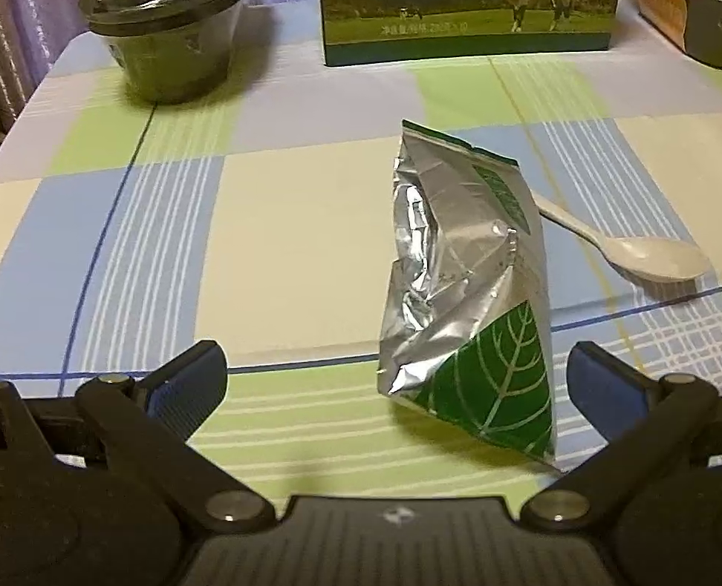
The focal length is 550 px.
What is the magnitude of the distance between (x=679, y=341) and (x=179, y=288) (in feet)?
0.872

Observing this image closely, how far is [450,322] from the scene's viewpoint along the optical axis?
0.725ft

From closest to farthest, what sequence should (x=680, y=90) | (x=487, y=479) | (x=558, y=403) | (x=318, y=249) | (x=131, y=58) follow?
(x=487, y=479)
(x=558, y=403)
(x=318, y=249)
(x=131, y=58)
(x=680, y=90)

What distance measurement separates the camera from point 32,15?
3.672 ft

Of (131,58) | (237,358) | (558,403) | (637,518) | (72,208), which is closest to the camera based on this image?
(637,518)

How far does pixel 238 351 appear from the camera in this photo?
0.265 m

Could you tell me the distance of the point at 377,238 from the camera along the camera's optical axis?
1.018 ft

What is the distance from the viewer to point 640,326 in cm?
26.1

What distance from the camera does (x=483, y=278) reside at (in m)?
0.231

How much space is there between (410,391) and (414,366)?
1.0cm

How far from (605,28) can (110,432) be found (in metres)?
0.513

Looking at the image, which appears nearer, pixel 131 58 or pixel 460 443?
pixel 460 443

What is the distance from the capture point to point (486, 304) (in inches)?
8.74

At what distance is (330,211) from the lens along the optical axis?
32.5 centimetres

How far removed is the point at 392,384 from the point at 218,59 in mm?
314

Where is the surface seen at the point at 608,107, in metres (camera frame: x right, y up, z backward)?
(0.196, 0.143, -0.388)

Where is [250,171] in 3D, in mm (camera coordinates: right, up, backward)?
(-73, 78, -352)

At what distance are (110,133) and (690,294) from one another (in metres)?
0.418

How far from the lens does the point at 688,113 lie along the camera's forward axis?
38.1cm

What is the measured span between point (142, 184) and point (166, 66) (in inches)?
3.94

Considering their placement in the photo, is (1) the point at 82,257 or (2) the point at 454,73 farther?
(2) the point at 454,73

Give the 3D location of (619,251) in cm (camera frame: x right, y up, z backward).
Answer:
(14.2, 2.0, -28.2)
